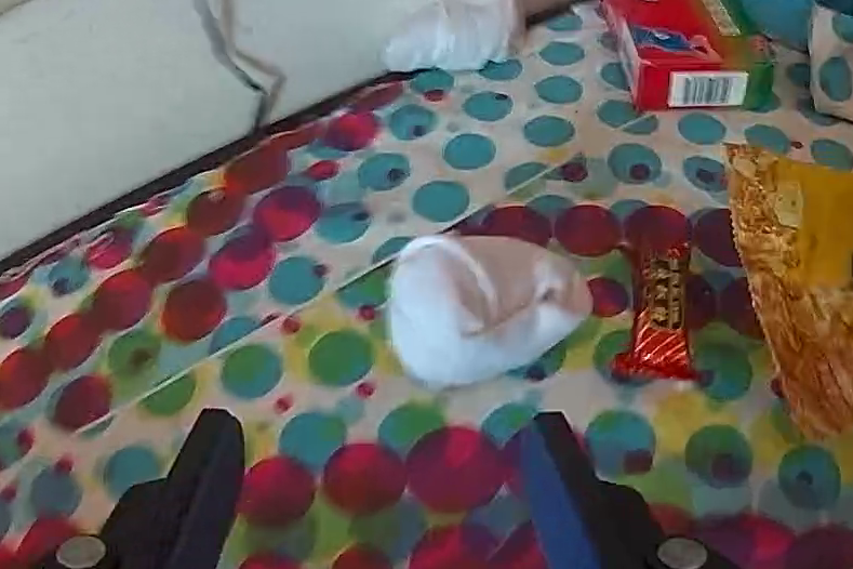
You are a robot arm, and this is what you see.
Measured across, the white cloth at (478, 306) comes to 6.8 cm.
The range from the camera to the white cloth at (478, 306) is 20.0 cm.
